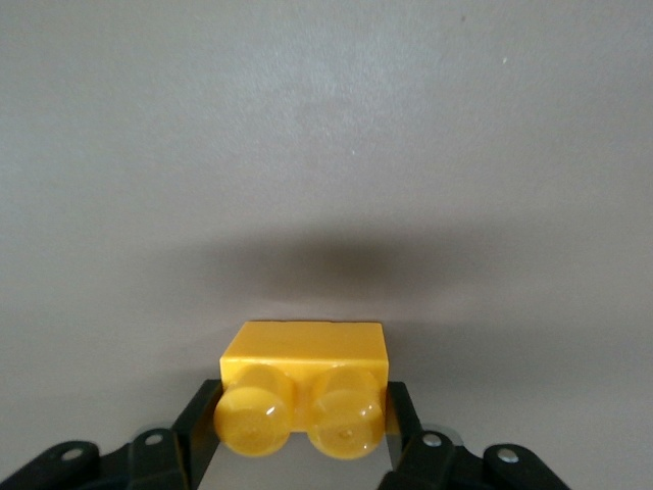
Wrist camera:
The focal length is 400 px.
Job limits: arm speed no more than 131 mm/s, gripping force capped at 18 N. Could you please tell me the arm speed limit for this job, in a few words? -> 131 mm/s at most
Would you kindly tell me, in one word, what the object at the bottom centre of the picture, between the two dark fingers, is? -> Block
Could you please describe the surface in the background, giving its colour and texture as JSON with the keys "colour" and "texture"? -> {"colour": "grey", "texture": "smooth"}
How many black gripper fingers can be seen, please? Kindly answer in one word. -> Two
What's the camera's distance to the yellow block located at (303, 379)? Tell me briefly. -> It's about 14.6 centimetres away.
